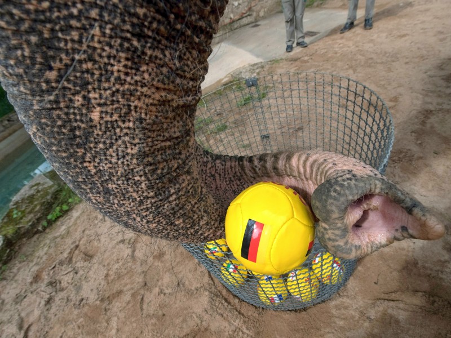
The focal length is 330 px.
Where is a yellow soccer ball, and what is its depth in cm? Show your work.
Position in the image: (269, 228)
Endpoints: (248, 187), (291, 268)
Apparent size = √((291 − 248)² + (268 − 187)²) = 92 px
Real size ≈ 20.0 cm
Depth = focal length × real size ÷ apparent size = 330 × 20.0 ÷ 92 = 71.7 cm
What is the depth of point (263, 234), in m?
0.705
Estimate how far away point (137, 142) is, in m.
0.493
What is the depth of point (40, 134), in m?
0.475
